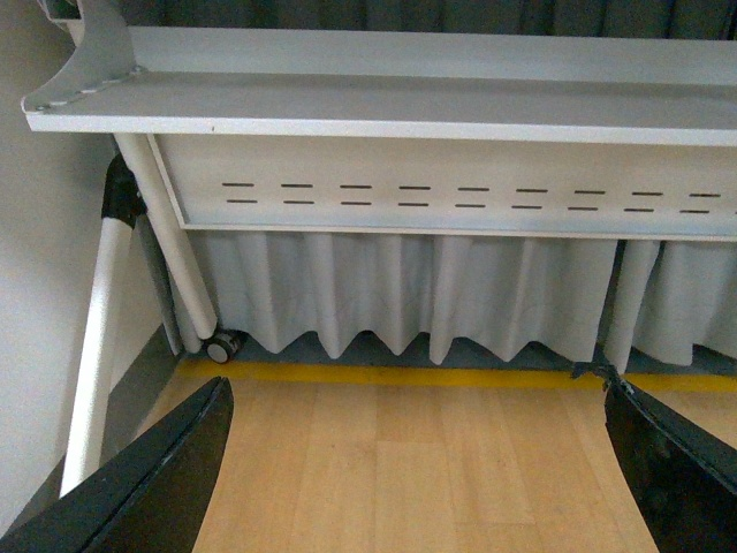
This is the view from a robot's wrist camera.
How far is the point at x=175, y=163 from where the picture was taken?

Approx. 676 mm.

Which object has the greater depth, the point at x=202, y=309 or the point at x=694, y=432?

The point at x=202, y=309.

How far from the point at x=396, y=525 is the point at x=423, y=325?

Approx. 379 mm.

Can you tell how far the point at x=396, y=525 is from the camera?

Approx. 656 mm.

